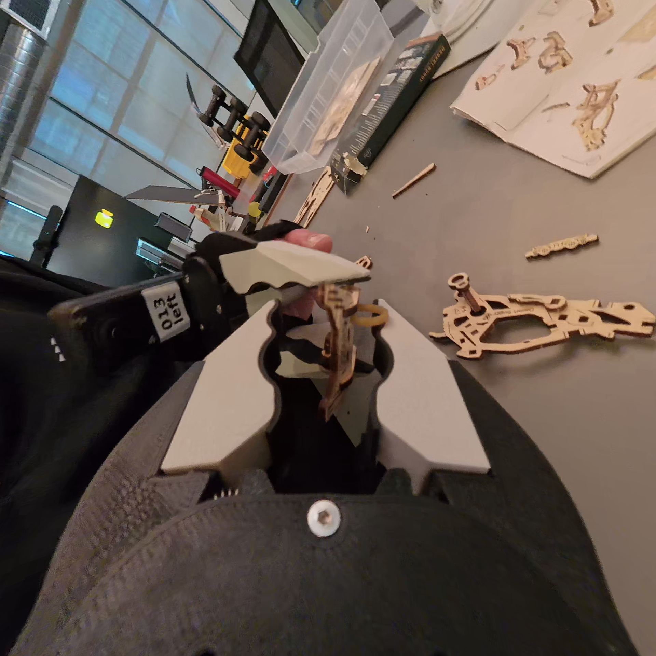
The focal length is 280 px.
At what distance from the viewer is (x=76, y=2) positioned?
3.291 m

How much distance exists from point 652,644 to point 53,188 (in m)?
5.514

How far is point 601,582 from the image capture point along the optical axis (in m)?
0.046

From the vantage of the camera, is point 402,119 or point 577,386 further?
point 402,119

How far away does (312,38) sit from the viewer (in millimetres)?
4195

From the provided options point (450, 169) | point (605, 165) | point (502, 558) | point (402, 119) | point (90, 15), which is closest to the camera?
point (502, 558)

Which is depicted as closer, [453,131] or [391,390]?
[391,390]

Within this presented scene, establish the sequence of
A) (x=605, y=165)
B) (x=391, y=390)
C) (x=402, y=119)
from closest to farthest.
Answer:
(x=391, y=390), (x=605, y=165), (x=402, y=119)

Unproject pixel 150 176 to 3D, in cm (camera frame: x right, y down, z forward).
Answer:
(-277.1, -236.6, 428.8)

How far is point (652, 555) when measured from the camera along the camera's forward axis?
9.8cm

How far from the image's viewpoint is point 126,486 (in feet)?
0.188

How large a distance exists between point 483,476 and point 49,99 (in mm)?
5889

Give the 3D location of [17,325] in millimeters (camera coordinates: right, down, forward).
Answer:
(-238, -2, 211)

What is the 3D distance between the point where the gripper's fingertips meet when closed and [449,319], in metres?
0.088

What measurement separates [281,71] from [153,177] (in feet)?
12.800

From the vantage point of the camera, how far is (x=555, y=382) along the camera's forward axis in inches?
5.46

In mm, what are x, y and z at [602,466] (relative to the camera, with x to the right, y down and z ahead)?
(116, 58, 116)

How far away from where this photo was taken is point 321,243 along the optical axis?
18.1 centimetres

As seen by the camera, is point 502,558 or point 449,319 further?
point 449,319

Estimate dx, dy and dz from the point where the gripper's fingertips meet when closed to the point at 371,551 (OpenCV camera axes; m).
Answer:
(0.007, 0.052, -0.107)

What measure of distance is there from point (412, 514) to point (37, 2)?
5.148 meters

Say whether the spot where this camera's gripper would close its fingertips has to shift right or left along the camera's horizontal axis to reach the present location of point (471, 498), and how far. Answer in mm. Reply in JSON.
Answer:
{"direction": "right", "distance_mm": 29}

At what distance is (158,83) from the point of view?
3952 millimetres

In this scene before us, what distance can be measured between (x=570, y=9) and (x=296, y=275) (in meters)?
0.290

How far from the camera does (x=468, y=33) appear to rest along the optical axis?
12.76 inches

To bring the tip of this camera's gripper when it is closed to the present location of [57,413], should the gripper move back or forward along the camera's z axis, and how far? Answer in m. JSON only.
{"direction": "forward", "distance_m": 0.047}

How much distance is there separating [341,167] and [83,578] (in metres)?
0.472
